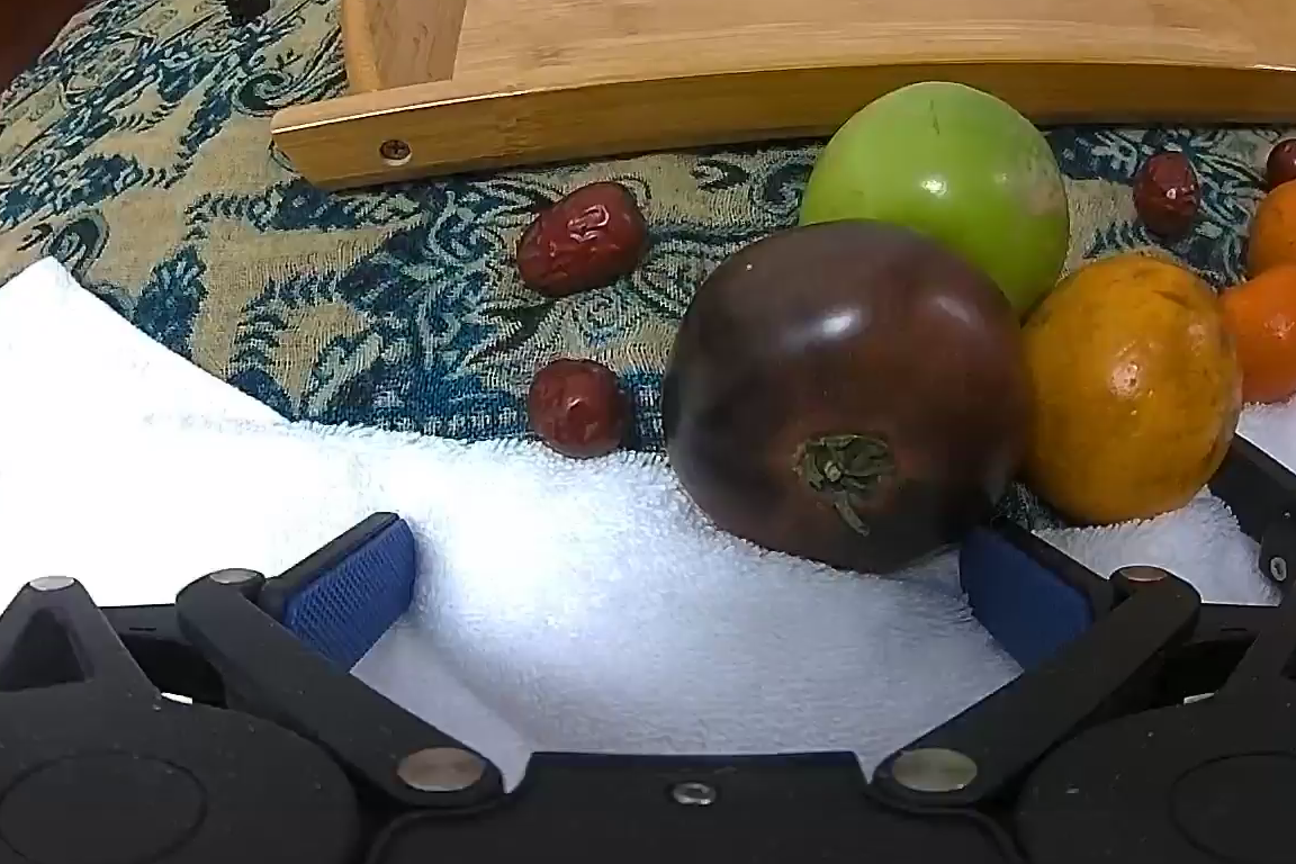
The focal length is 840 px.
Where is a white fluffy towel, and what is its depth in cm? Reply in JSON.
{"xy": [135, 425], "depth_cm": 16.0}
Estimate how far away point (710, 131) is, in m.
0.219
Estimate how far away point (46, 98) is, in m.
0.292
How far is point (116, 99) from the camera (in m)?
0.272
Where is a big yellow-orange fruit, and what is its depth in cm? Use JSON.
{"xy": [1131, 386], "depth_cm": 13.4}
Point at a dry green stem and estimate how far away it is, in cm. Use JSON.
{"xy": [843, 466], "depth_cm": 13.0}
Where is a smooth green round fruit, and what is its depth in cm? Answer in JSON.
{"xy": [945, 177], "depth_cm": 15.5}
